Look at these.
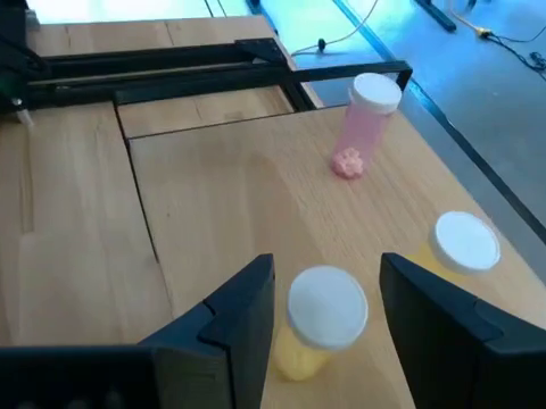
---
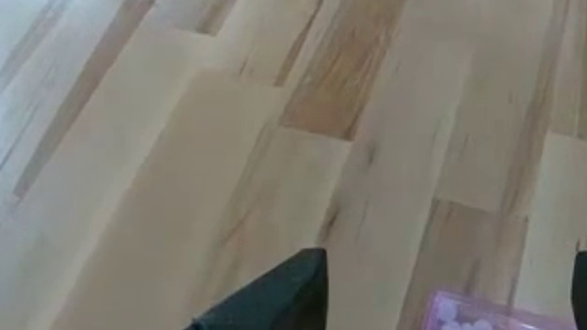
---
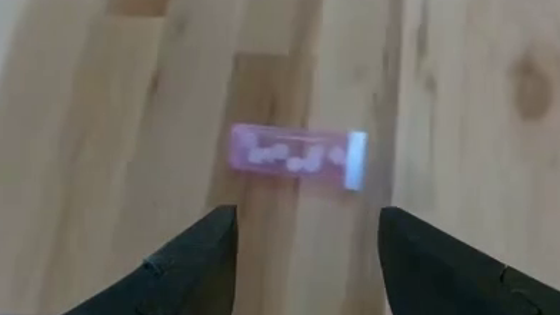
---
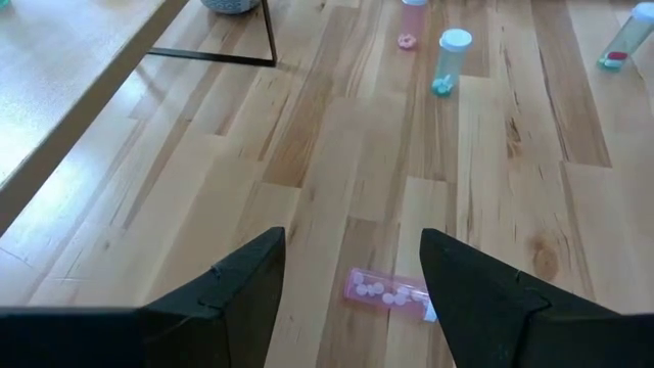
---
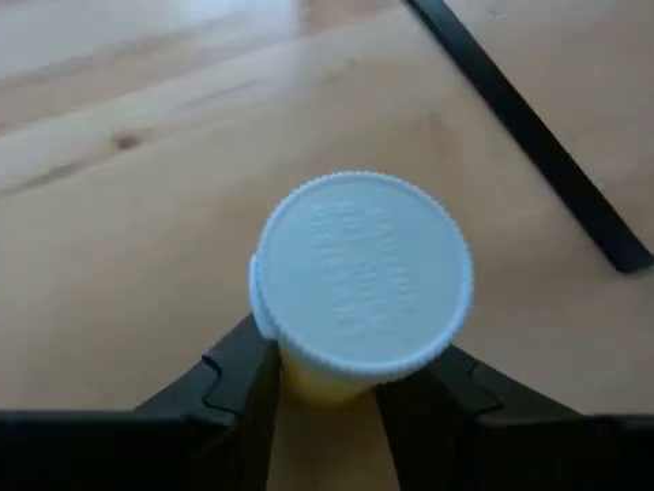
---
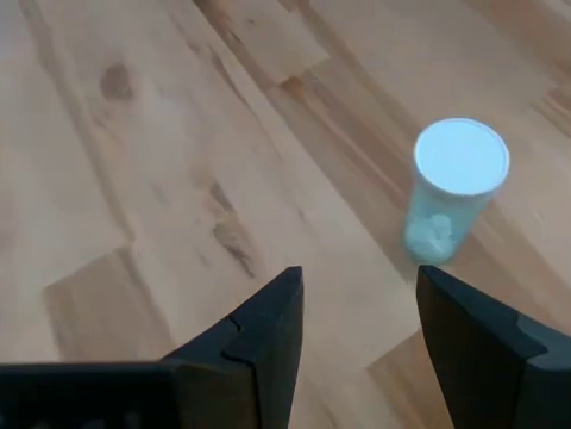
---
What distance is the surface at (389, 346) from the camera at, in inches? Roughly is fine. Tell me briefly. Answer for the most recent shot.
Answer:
The depth of the surface at (389, 346) is 6 in.
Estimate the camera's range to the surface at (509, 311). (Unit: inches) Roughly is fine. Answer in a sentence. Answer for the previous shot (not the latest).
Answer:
The distance from the camera to the surface at (509, 311) is 5 in.
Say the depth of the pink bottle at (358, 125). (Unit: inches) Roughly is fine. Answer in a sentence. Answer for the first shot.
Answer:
Measured from the camera, the pink bottle at (358, 125) is 8 in away.
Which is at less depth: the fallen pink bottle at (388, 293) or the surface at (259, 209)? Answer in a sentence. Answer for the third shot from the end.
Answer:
Out of the fallen pink bottle at (388, 293) and the surface at (259, 209), closest to the camera is the fallen pink bottle at (388, 293).
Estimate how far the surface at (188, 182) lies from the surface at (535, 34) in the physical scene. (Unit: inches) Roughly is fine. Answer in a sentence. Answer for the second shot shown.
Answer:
The segment joining the surface at (535, 34) and the surface at (188, 182) has a length of 8 in.
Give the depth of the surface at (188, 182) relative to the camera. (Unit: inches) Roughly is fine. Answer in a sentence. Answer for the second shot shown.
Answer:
Relative to the camera, the surface at (188, 182) sits at a depth of 11 in.
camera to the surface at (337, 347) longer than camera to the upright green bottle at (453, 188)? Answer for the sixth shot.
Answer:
yes
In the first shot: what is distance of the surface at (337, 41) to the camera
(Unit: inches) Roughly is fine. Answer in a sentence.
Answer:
The estimated depth of the surface at (337, 41) from the camera is 87 in.
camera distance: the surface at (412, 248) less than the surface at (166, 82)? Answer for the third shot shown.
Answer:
yes
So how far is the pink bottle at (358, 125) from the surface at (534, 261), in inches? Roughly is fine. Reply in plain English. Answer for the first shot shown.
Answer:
Straight-line distance, the pink bottle at (358, 125) to the surface at (534, 261): 63 in.
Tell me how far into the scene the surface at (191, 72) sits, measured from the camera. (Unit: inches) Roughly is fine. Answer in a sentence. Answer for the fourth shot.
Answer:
The distance from the camera to the surface at (191, 72) comes out to 15 in.
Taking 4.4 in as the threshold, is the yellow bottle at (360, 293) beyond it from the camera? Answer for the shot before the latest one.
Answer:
no
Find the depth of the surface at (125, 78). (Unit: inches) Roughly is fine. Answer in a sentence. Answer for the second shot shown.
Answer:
The distance from the camera to the surface at (125, 78) is 13 in.
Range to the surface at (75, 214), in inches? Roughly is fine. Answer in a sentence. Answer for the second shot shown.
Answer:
From where the picture was taken, the surface at (75, 214) is about 11 in away.
